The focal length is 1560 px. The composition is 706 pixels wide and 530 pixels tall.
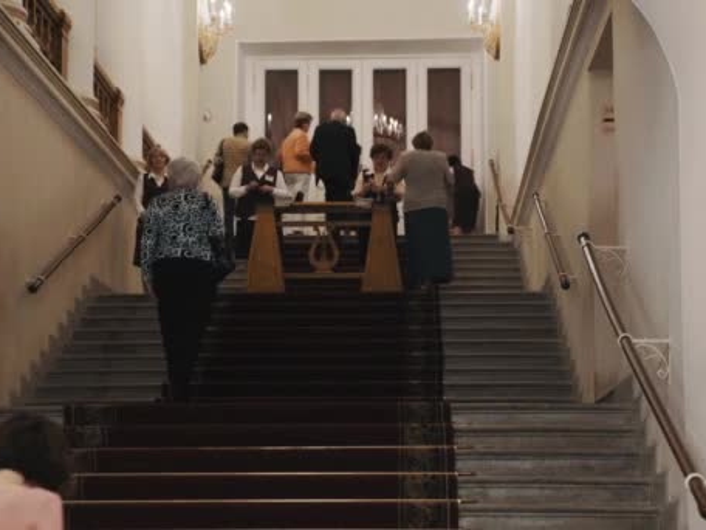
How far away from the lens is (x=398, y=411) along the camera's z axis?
8.90 m

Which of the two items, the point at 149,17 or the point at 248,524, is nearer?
the point at 248,524

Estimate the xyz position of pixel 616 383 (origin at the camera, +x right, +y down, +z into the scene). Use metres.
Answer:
(1.68, 0.76, 9.99)

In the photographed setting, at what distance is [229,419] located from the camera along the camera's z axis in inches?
353

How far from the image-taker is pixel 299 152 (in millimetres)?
15998

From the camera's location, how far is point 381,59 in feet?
67.9

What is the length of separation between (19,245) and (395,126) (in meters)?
10.0

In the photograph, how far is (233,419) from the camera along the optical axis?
897 cm

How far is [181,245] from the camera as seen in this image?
926 cm

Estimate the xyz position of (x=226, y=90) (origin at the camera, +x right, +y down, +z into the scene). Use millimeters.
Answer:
(-1644, -2270, 20384)

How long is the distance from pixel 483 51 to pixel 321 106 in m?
2.25

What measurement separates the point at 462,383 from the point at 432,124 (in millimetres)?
9732

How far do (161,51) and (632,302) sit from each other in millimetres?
10385

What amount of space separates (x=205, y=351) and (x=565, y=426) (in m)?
3.37

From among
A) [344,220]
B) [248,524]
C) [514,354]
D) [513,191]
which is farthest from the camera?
[513,191]

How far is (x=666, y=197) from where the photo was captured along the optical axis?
8499mm

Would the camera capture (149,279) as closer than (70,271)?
Yes

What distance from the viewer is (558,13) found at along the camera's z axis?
13.1 m

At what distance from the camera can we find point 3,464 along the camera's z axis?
395 cm

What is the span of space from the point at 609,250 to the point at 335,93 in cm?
1146

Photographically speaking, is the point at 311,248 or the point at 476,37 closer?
the point at 311,248

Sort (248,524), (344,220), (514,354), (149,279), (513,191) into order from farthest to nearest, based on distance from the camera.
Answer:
(513,191), (344,220), (514,354), (149,279), (248,524)

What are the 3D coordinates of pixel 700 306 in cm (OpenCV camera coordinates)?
(154, 18, 694)
